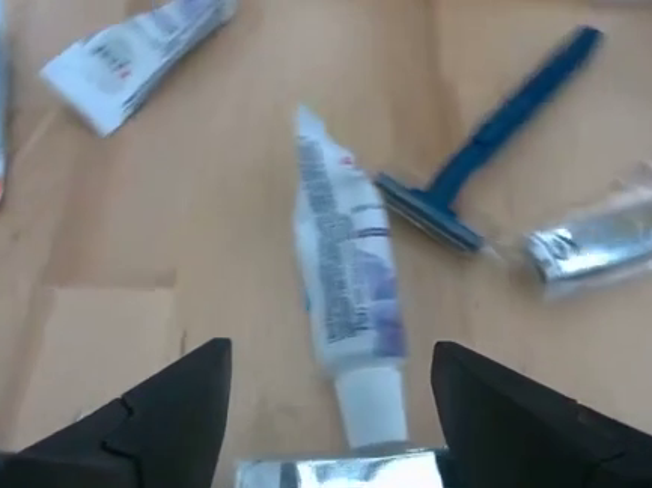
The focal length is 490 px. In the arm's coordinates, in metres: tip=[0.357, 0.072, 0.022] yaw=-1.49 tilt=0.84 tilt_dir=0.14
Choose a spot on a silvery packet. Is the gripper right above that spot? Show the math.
Silvery packet: pixel (338, 479)
Where the gripper would land: (341, 382)
Error right in the image ≈ -0.002 m
Error up in the image ≈ -0.024 m
Image right, in the arm's axes = (cos(yaw), sin(yaw)) = (cos(-1.49), sin(-1.49)) = (0.081, -0.997)
Image up, in the arm's axes = (-sin(yaw), cos(yaw)) = (0.997, 0.081)
Move = error right · image right + error up · image up = -0.002 · (0.081, -0.997) + (-0.024) · (0.997, 0.081) = (-0.024, 0.000) m
Goal = tip + move = (0.357, 0.072) + (-0.024, 0.000) = (0.333, 0.072) m
Distance to move = √((-0.024)² + 0.000²) = 0.024 m
Lined up (within 0.02 m)? 0.024 ≥ 0.02, so no
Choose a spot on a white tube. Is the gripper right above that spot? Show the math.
White tube: pixel (338, 264)
Where the gripper would land: (341, 382)
Error right in the image ≈ 0.001 m
Error up in the image ≈ 0.031 m
Image right, in the arm's axes = (cos(yaw), sin(yaw)) = (cos(-1.49), sin(-1.49)) = (0.081, -0.997)
Image up, in the arm's axes = (-sin(yaw), cos(yaw)) = (0.997, 0.081)
Move = error right · image right + error up · image up = 0.001 · (0.081, -0.997) + 0.031 · (0.997, 0.081) = (0.031, 0.002) m
Goal = tip + move = (0.357, 0.072) + (0.031, 0.002) = (0.388, 0.074) m
Distance to move = √(0.031² + 0.002²) = 0.031 m
Lined up (within 0.02 m)? 0.031 ≥ 0.02, so no
